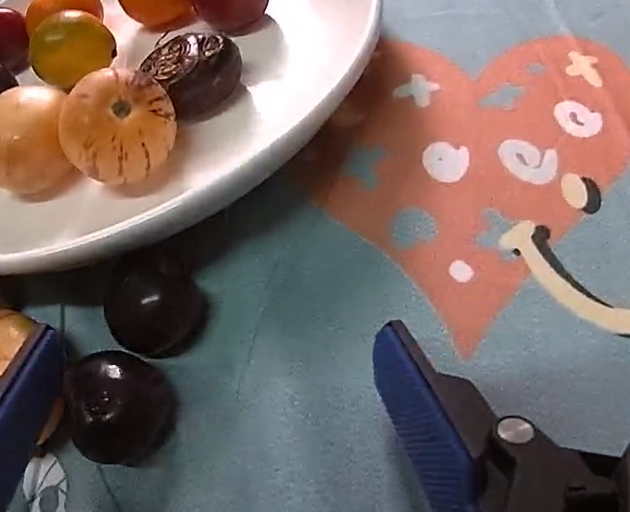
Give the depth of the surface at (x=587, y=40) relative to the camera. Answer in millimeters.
185 millimeters

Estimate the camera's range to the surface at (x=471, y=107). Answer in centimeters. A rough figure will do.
18 centimeters

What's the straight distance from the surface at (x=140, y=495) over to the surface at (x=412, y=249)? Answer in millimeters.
106 millimeters

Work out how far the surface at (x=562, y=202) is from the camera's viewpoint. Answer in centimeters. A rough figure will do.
15 centimeters

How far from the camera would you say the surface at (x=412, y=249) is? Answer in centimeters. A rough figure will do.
15 centimeters

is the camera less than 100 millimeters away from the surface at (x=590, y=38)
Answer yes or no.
no

